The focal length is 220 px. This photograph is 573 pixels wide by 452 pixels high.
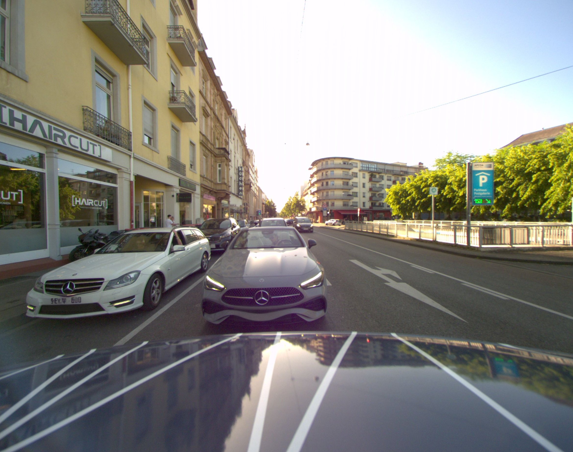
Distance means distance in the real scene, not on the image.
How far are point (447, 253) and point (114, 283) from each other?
484 inches

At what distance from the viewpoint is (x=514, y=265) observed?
26.5 ft

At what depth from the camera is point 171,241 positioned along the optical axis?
16.8 ft

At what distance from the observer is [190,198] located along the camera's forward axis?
568 inches

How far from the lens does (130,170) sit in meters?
9.73

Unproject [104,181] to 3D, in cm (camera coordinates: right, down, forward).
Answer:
(-911, -223, 1073)

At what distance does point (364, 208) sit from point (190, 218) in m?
55.4

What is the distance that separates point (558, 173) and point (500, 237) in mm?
11107

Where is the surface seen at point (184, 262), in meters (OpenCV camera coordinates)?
(-2.45, 0.87, 5.24)

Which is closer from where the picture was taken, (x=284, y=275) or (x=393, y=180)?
(x=284, y=275)

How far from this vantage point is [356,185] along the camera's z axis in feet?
211

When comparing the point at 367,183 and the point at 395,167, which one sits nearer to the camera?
the point at 367,183

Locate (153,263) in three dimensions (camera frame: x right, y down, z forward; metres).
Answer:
(-2.57, 0.73, 4.23)

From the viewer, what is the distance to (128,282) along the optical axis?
350cm

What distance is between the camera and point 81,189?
1073cm

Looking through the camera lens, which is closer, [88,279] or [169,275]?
[88,279]

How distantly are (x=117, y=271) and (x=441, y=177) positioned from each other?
32842 mm

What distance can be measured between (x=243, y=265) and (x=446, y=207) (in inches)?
1249

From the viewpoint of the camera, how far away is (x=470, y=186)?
10.5 meters

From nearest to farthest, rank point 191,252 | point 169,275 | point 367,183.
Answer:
point 169,275
point 191,252
point 367,183

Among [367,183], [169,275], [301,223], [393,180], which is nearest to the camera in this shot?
[169,275]

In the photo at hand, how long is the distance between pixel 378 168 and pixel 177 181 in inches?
2553

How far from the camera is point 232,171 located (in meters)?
32.4
